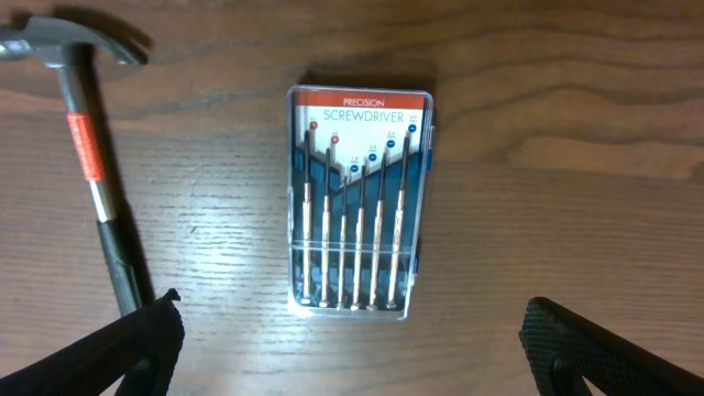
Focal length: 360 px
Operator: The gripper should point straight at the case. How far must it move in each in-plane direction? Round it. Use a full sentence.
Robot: Depth aside, aligning with the case needs a move of 0 inches to the right and 1 inch up.
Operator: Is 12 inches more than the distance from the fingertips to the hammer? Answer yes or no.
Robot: Yes.
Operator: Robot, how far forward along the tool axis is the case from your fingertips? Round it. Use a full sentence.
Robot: Along where the gripper points, the separation between its tips and the case is 4 inches.
